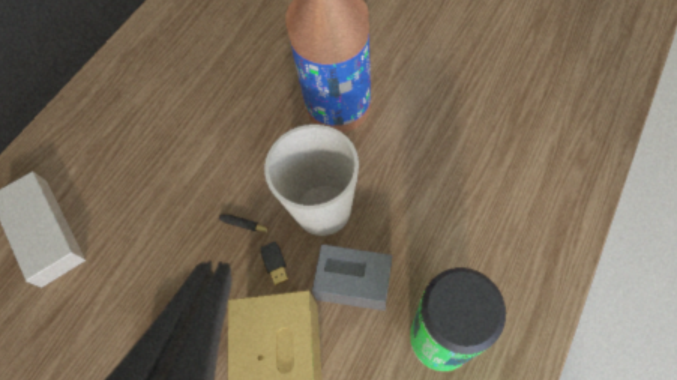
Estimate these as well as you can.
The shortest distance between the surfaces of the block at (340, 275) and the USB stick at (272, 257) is 0.028 m.
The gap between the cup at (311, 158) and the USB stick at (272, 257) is 0.027 m.
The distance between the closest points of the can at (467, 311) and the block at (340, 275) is 0.026 m.
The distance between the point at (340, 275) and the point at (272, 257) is 0.074 m.
